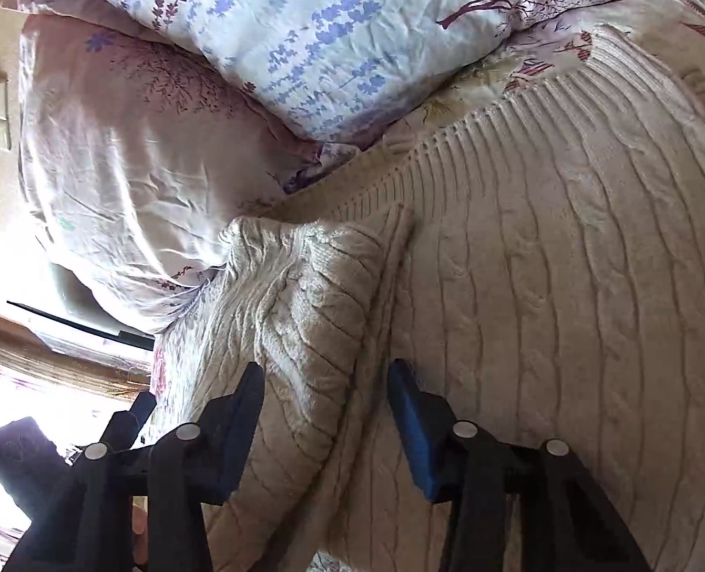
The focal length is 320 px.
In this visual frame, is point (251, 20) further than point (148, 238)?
No

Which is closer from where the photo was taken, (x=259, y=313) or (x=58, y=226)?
(x=259, y=313)

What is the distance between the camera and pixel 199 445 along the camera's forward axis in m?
0.07

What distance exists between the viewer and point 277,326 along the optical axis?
141 millimetres

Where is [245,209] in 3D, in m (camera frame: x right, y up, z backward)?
(-0.085, 0.062, -0.244)

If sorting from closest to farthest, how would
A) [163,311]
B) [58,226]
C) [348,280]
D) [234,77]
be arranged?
[348,280] < [234,77] < [58,226] < [163,311]

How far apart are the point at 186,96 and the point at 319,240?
0.16 meters

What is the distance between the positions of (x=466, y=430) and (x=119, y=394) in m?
3.55

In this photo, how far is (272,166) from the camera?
235mm

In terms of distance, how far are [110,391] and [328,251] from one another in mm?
3502

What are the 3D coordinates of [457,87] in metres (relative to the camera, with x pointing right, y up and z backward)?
(0.067, 0.120, -0.164)

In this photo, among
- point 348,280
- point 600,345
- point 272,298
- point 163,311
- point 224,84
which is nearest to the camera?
point 600,345

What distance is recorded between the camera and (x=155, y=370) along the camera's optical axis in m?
0.54

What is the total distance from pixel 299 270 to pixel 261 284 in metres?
0.04

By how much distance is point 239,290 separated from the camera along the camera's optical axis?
0.20 m

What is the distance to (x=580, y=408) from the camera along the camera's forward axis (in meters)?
0.07

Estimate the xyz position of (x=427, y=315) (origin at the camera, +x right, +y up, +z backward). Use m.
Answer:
(0.029, -0.011, -0.122)

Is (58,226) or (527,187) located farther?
(58,226)

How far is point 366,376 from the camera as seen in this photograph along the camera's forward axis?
4.77 inches

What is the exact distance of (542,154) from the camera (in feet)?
0.35

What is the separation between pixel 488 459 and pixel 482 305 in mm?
56

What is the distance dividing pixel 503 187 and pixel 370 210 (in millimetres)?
87

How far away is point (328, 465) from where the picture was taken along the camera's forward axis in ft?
0.36
